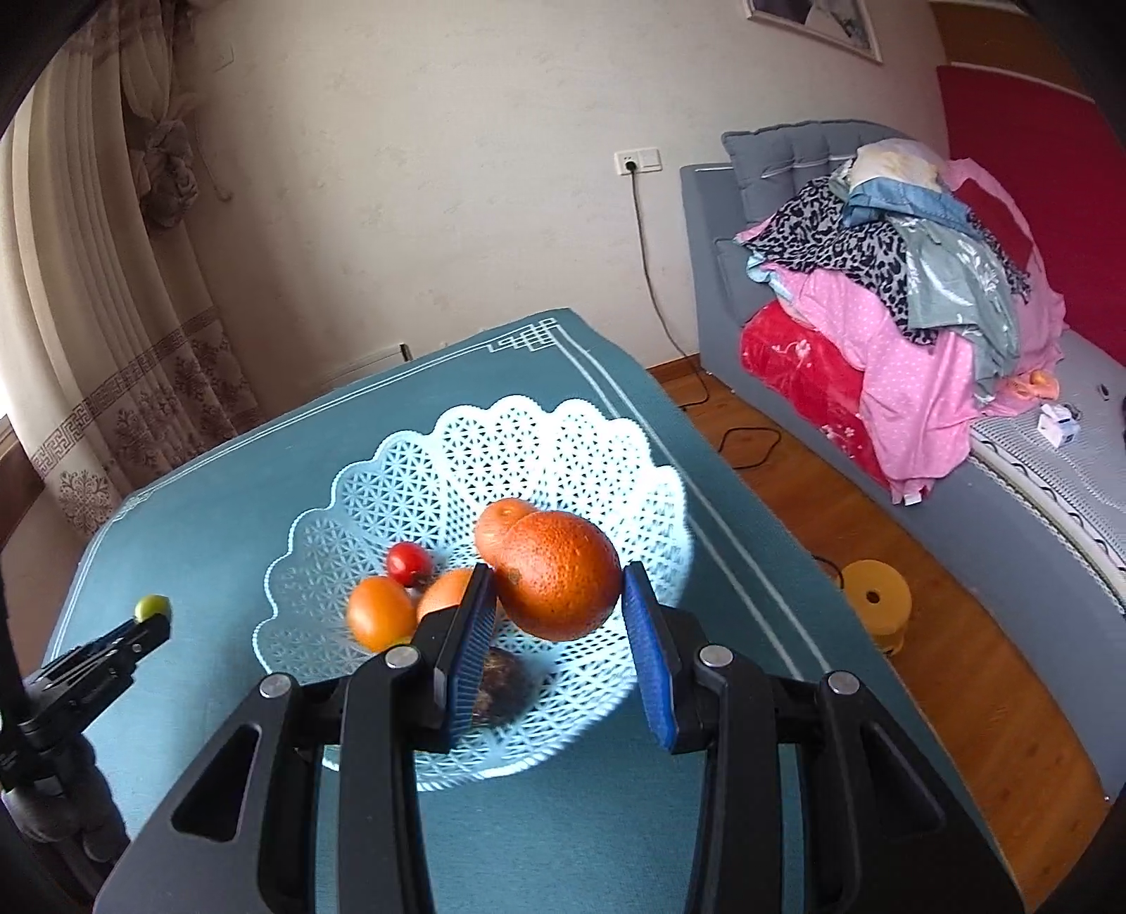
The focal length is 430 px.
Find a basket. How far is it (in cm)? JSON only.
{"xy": [493, 451], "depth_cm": 26.5}
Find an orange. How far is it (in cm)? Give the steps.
Pixel: (560, 575)
Edges: (519, 519), (593, 630)
Apparent size = sqrt((593 - 519)**2 + (630 - 519)**2) = 133 px
Physical size ~ 3.7 cm
Depth = focal length * physical size / apparent size = 430 * 3.7 / 133 = 12.0 cm
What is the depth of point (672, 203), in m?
1.37
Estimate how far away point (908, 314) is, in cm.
69.1
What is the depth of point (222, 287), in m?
1.04
